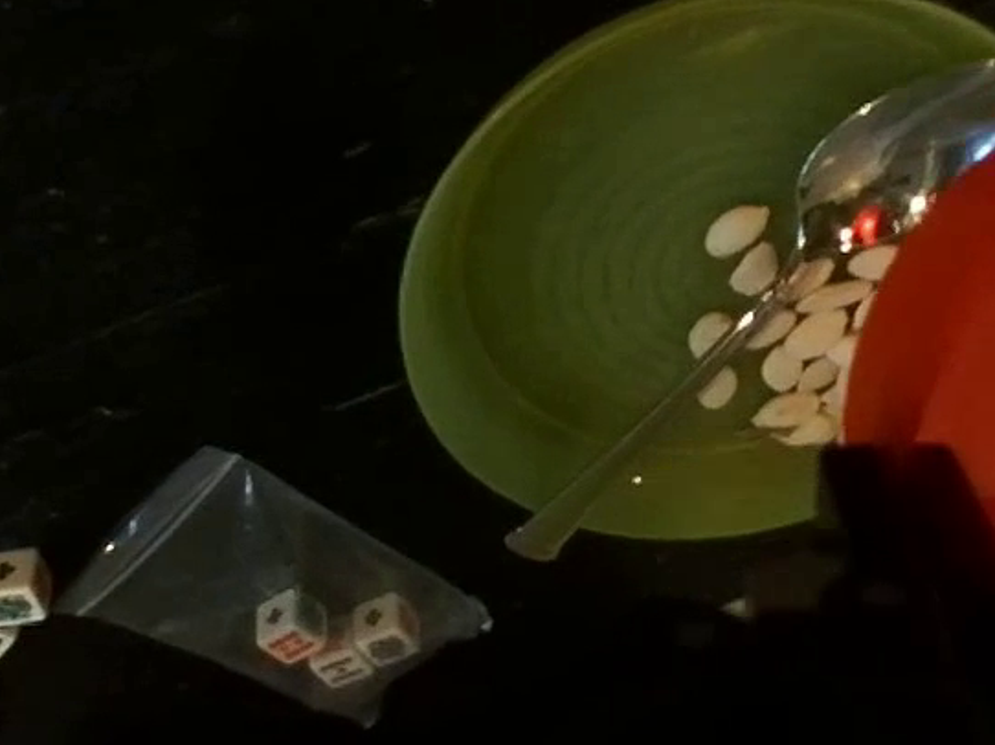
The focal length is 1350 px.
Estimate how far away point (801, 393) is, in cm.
39.6
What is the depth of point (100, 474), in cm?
38.5
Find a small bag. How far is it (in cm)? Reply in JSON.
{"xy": [239, 571], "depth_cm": 42.0}
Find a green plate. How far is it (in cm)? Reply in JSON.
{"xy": [663, 125], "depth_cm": 33.6}
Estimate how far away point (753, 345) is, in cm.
38.2
